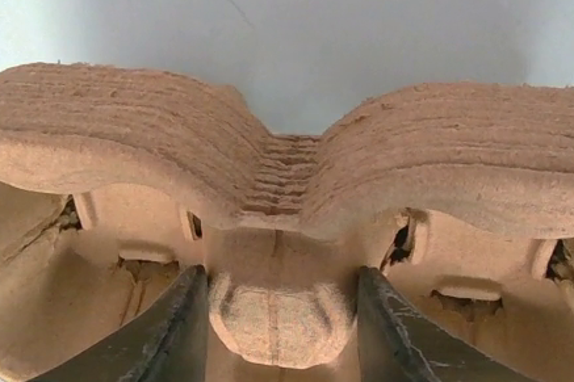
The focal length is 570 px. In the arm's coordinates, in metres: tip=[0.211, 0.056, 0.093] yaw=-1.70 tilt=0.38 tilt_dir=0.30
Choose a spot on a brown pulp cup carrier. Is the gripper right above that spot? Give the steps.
Brown pulp cup carrier: at (536, 209)
Going straight down, the gripper lands at: (284, 277)
Error right in the image: about 0.054 m
Error up in the image: about 0.035 m
Image right, in the arm's axes = (cos(yaw), sin(yaw)) = (cos(-1.70), sin(-1.70)) = (-0.129, -0.992)
Image up, in the arm's axes = (-sin(yaw), cos(yaw)) = (0.992, -0.129)
Move = error right * image right + error up * image up = 0.054 * (-0.129, -0.992) + 0.035 * (0.992, -0.129) = (0.028, -0.058) m
New position = tip + move = (0.211, 0.056) + (0.028, -0.058) = (0.239, -0.002) m
Length of the move = sqrt(0.028^2 + (-0.058)^2) = 0.064 m
Lined up (within 0.02 m)? 0.064 >= 0.02, so no
